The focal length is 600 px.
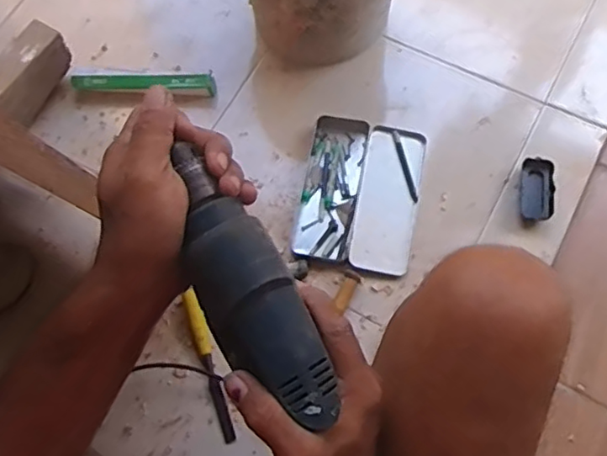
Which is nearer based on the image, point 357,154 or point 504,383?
point 504,383

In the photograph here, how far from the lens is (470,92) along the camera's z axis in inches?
42.50

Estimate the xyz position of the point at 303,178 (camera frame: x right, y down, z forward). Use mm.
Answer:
(-1, -85, 1025)

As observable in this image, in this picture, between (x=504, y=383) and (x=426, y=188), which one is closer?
(x=504, y=383)

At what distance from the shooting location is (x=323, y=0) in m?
0.96

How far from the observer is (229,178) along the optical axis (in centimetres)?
39.6

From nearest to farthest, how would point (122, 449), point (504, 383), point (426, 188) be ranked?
point (504, 383), point (122, 449), point (426, 188)

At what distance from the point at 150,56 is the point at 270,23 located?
26.0cm

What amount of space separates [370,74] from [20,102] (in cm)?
62.5

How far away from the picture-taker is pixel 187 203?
38.3 centimetres

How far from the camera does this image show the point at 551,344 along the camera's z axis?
15.89 inches

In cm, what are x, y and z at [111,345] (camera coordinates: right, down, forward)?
(-12.8, 7.8, 39.6)

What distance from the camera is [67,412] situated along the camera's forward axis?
1.287ft

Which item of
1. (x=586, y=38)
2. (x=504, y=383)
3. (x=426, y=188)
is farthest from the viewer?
(x=586, y=38)

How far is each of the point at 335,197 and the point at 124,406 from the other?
46.9cm

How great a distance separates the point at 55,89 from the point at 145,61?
17.3 centimetres

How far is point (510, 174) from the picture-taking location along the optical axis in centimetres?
100.7

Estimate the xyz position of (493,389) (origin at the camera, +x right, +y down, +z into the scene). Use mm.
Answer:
(127, 108, 399)

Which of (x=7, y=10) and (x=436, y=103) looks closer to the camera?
(x=436, y=103)

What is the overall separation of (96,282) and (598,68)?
40.15 inches

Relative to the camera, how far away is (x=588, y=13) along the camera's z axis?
113.2cm

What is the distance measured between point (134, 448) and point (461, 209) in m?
0.64

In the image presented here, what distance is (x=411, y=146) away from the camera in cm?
103.4
